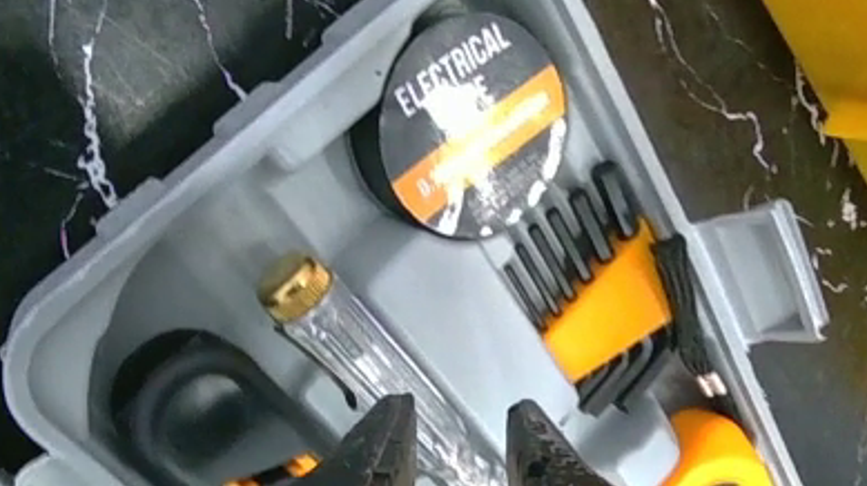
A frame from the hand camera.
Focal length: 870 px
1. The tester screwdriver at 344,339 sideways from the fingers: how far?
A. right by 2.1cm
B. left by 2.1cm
B
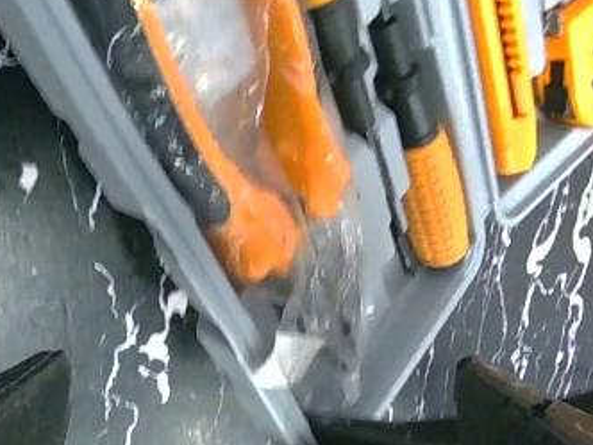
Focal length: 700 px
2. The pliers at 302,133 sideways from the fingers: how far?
Right by 1.0cm.
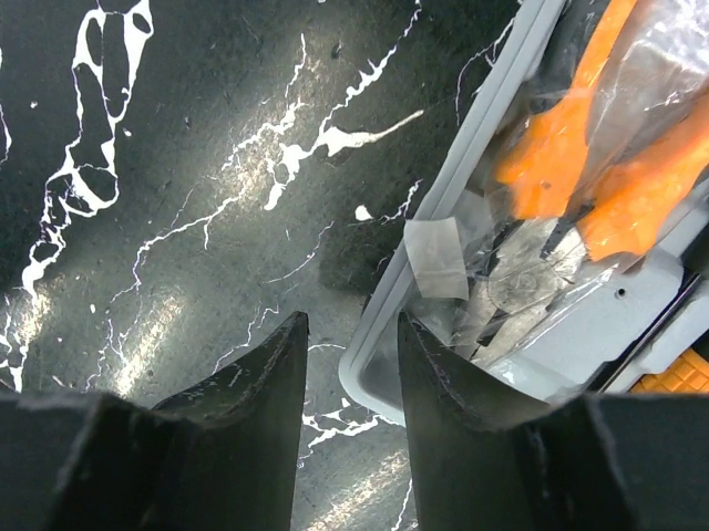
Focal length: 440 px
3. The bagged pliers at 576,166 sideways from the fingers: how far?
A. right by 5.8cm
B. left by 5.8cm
A
